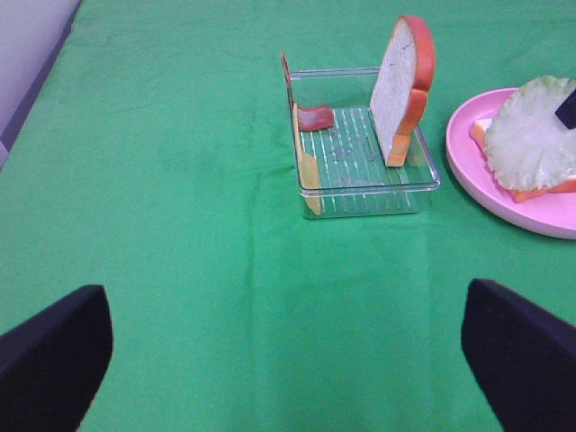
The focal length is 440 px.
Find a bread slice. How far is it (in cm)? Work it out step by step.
Position in the image: (399, 99)
Edges: (382, 150), (423, 21)
Size in the image = √((423 - 382)² + (150 - 21)²) = 135 px
Actual size ≈ 13.7 cm
Distance = focal length · actual size / size in the image = 440 · 13.7 / 135 = 44.7 cm
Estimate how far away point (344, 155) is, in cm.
50.3
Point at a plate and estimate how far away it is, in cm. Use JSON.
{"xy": [549, 213], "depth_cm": 44.1}
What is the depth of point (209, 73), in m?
0.605
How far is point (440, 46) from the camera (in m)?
0.650
